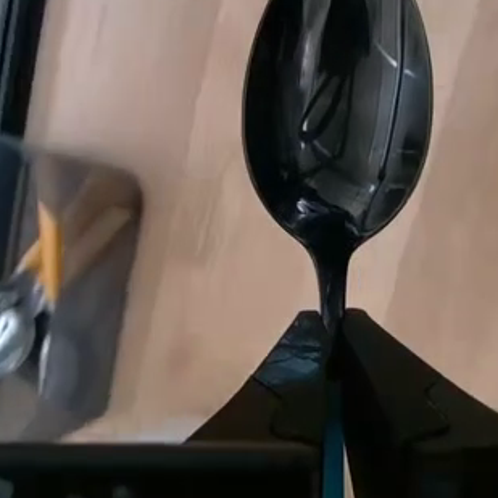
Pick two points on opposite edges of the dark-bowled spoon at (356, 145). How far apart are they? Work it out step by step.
Physical span ≈ 3.8 cm
Edge pixels: (245, 145), (426, 145)
Span in the image = 426 − 245 = 181 px
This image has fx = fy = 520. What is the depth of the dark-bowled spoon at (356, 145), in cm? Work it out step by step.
Distance = focal length × physical span / span in the image = 520 × 3.8 / 181 = 10.9 cm
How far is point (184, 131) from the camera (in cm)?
31.0
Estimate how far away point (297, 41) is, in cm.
10.8
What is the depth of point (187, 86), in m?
0.308
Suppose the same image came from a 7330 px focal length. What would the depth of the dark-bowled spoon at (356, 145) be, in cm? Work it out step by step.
Distance = focal length × physical span / span in the image = 7330 × 3.8 / 181 = 153.9 cm
